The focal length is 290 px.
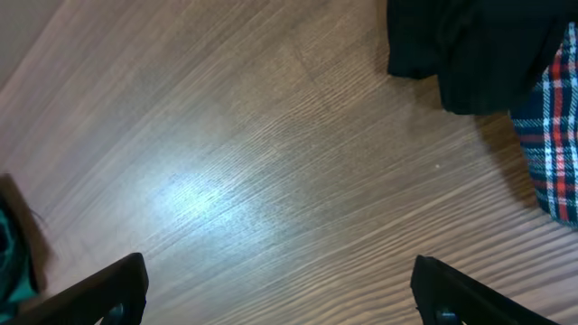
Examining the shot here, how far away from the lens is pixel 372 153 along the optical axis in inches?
11.54

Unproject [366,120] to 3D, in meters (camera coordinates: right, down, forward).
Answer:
(0.080, -0.041, 0.293)

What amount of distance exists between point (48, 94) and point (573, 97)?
0.642 m

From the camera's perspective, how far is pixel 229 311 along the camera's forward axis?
1.220 ft

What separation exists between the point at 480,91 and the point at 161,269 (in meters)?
0.422

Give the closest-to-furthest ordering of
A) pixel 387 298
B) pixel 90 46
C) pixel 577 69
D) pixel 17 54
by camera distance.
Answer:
1. pixel 577 69
2. pixel 387 298
3. pixel 90 46
4. pixel 17 54

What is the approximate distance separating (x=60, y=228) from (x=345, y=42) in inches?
20.81

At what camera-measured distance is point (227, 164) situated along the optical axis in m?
0.355

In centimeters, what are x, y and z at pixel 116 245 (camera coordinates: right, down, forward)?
(-25.4, 12.5, 43.6)

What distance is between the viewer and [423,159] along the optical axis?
0.277 meters

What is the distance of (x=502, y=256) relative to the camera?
0.260m

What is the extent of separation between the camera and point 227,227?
0.363 metres

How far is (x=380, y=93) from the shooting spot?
0.938ft

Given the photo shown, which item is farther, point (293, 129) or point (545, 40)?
point (293, 129)

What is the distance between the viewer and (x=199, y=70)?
0.359 meters

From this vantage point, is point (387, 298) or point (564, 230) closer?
point (564, 230)

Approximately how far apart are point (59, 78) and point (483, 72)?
0.556m

